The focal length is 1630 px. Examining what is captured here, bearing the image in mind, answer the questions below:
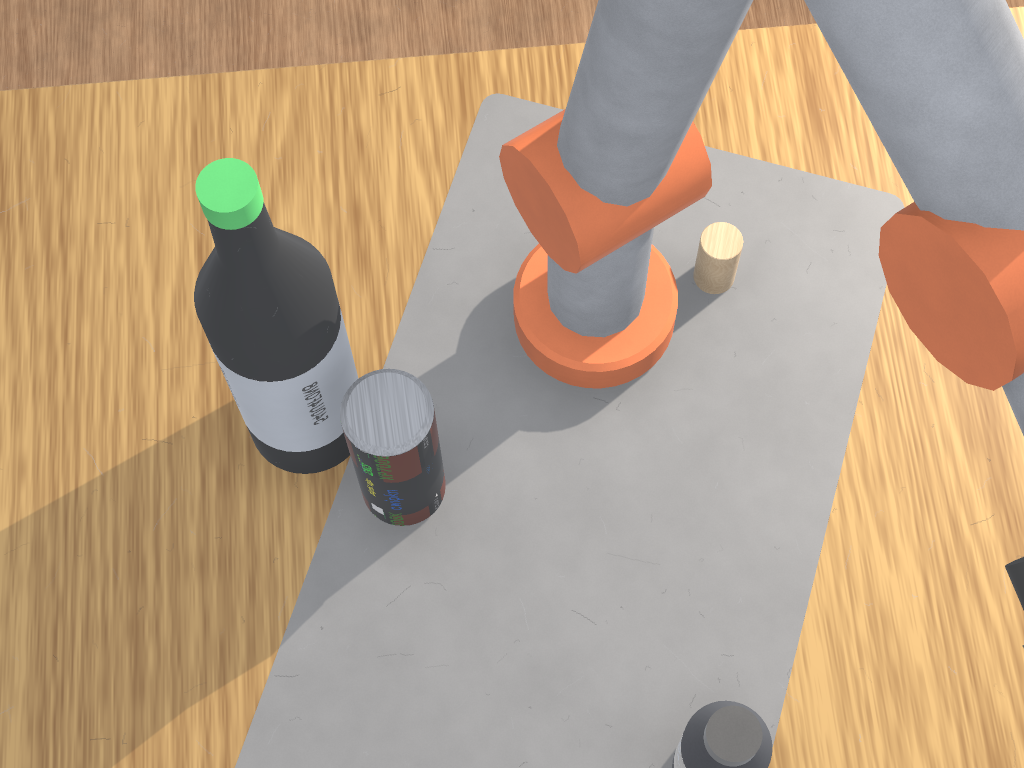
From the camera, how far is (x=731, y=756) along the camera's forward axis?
85.9cm

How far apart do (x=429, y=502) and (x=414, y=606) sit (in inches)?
2.57

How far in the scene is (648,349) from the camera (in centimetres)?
103.5

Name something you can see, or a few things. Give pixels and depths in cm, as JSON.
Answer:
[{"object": "bottle", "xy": [273, 324], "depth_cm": 85.6}]

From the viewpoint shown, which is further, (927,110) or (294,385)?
(294,385)

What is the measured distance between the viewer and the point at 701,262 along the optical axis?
41.66 inches

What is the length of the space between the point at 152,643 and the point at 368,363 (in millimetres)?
226

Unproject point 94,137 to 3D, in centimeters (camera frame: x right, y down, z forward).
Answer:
(-29.3, -17.3, 114.2)

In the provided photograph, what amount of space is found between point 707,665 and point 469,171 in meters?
0.38

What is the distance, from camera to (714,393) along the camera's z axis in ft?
3.47

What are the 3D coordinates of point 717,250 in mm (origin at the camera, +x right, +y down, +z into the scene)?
(132, -86, 1043)

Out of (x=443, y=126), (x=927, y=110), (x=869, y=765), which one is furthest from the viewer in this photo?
(x=443, y=126)

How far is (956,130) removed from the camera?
0.59m

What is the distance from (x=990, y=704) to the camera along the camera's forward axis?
0.98 m

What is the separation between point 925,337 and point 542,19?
1.61 meters

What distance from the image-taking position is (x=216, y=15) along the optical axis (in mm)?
2225

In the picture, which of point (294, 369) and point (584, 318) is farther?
point (584, 318)

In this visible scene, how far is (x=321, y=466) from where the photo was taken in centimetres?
103.3
